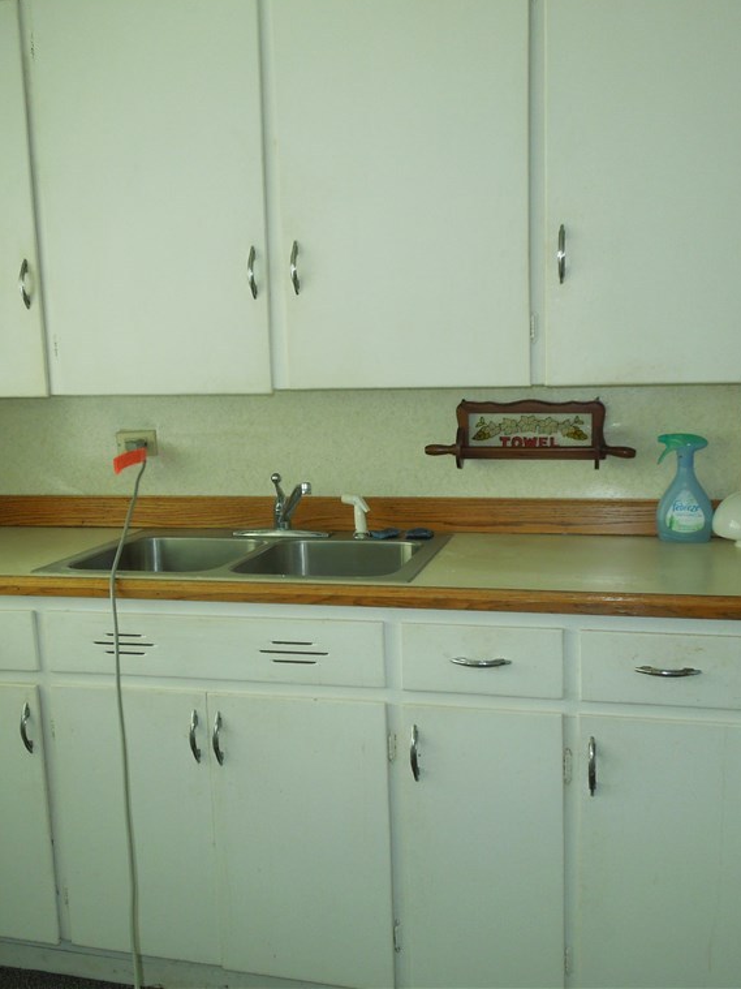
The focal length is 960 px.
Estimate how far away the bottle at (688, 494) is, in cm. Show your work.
Edges: (684, 433), (684, 542)
Actual size ≈ 25.2 cm
Size in pixels = 542 − 433 = 109 px
Depth = focal length × actual size ÷ size in pixels = 960 × 25.2 ÷ 109 = 221.9 cm
